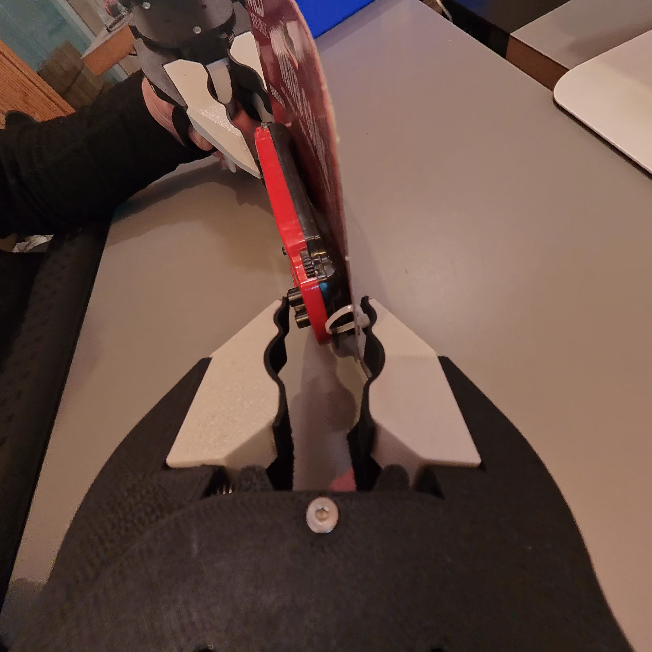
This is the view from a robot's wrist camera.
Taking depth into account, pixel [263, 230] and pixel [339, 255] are 173 millimetres apart.
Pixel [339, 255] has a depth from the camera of 125 millimetres.
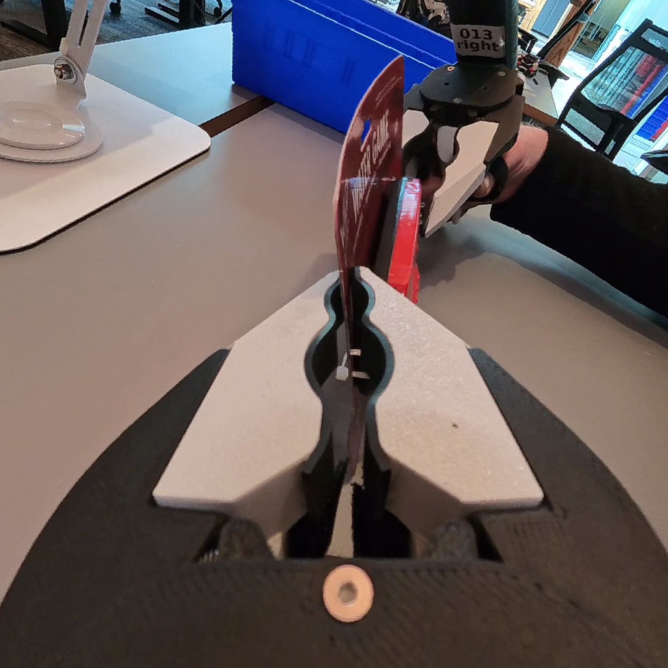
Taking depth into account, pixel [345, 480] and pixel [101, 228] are 216 millimetres apart.
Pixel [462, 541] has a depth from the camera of 59 millimetres.
